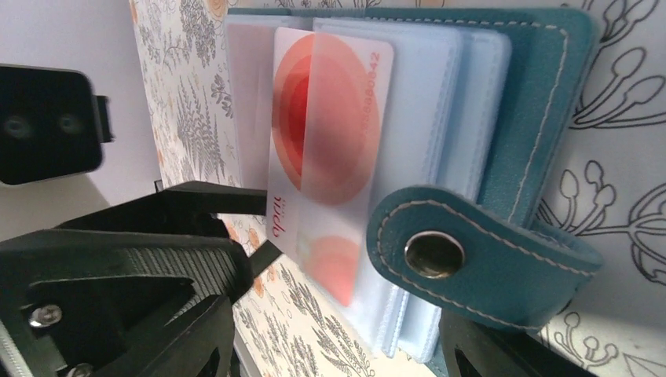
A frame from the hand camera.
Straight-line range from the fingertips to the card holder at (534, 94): 7.1 centimeters.
